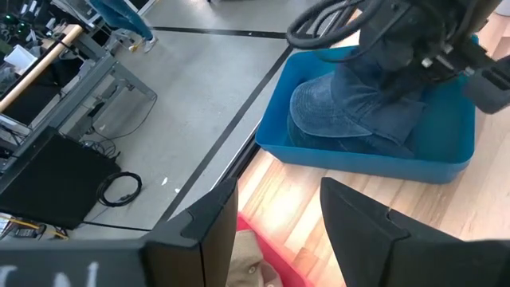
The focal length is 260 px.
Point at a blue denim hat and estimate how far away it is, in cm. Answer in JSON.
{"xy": [343, 107], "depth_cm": 32.0}
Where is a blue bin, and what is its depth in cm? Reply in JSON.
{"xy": [441, 139], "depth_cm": 32.1}
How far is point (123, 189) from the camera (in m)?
1.961
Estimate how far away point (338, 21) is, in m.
0.508
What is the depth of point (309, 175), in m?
0.384
